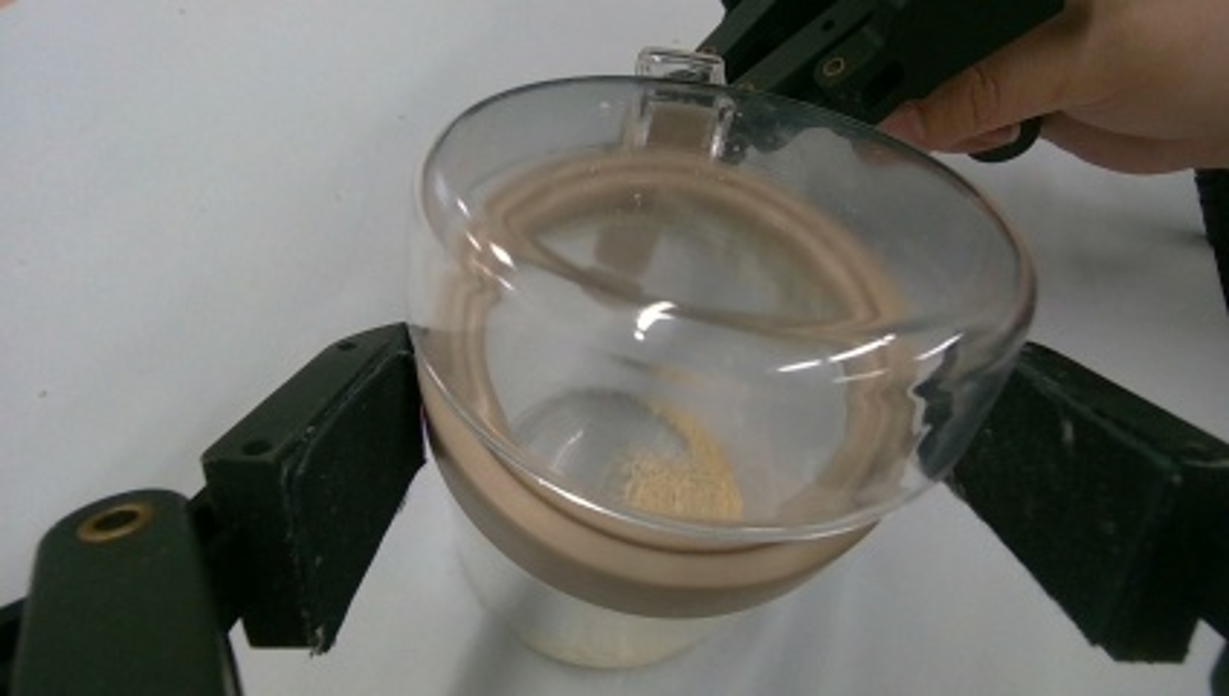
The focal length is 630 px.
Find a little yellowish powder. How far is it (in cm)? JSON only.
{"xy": [679, 485], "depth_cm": 7.3}
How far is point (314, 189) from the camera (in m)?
0.222
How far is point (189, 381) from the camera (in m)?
0.178
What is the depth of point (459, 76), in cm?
26.4
